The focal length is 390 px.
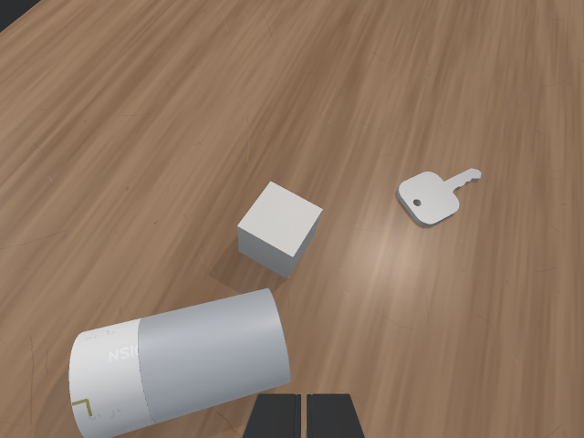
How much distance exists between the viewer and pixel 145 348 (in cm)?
11.7

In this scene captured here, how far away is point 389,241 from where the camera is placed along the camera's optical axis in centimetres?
17.9

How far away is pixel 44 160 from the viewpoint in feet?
0.596

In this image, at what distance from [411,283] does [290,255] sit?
61 mm

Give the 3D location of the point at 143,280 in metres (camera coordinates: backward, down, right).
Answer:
(-0.160, 0.025, -0.059)

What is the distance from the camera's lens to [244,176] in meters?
0.188

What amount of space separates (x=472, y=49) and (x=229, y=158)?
0.594 ft

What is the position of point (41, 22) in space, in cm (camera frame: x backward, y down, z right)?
(-22.3, -10.8, -13.7)

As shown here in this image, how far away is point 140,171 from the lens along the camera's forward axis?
0.184m

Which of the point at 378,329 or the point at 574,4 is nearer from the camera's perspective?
the point at 378,329

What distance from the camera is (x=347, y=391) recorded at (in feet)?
0.481

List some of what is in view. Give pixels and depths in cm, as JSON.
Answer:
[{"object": "battery", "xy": [176, 363], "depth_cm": 11.6}, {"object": "cube", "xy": [277, 229], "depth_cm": 14.9}, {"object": "key", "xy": [433, 195], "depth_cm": 19.0}]

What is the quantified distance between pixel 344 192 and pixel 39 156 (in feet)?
0.459

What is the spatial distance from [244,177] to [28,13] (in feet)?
0.524

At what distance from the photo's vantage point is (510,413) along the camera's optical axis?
148 mm

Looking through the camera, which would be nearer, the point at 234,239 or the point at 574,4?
the point at 234,239

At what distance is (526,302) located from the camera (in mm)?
170
